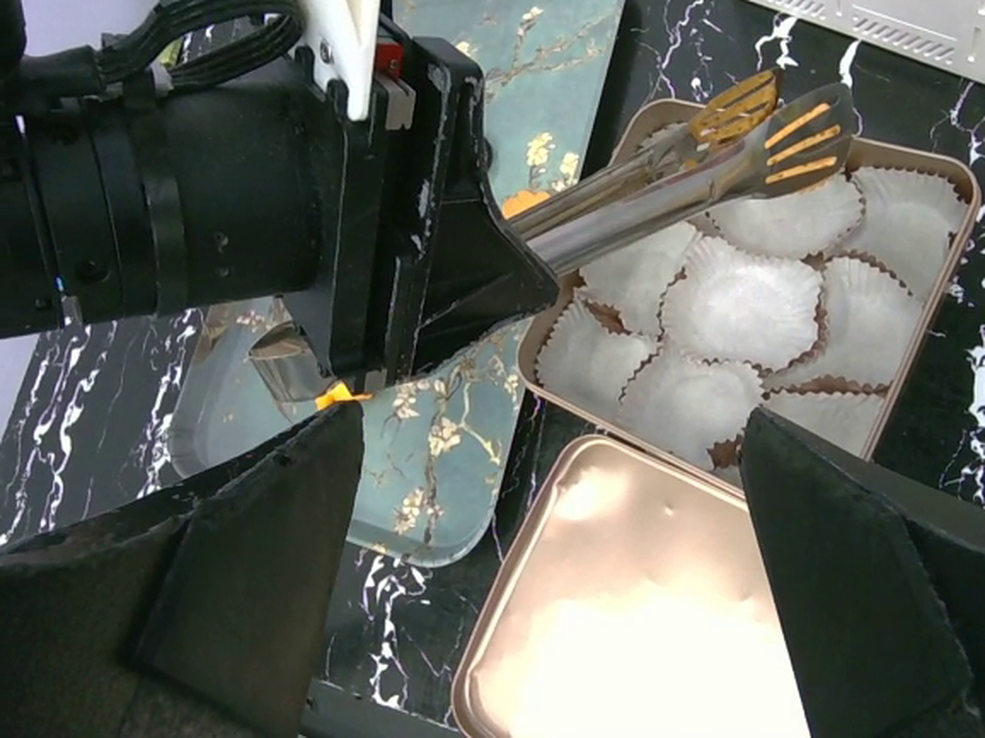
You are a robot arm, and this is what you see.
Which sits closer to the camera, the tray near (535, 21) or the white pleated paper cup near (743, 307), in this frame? the white pleated paper cup
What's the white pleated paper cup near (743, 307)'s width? 8.1 centimeters
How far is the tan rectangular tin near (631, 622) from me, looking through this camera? 36.0 centimeters
